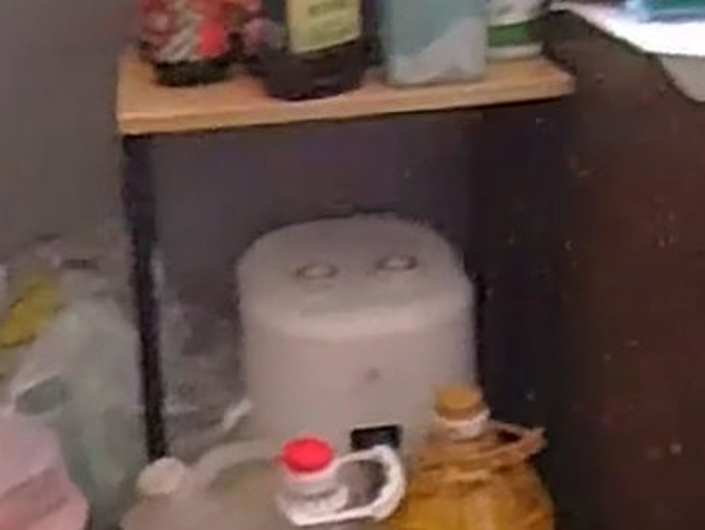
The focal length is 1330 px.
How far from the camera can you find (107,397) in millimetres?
1336

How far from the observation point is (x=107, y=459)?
132.4 cm

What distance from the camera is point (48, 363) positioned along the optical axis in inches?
50.08

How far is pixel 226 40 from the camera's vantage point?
1.25 meters

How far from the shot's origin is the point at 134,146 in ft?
3.97

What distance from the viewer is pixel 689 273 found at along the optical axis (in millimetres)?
1122

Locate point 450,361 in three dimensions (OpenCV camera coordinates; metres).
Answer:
(0.098, 0.099, 1.360)

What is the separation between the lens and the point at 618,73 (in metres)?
1.10

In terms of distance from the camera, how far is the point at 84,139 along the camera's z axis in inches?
58.93

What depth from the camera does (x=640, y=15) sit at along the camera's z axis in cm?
113.6
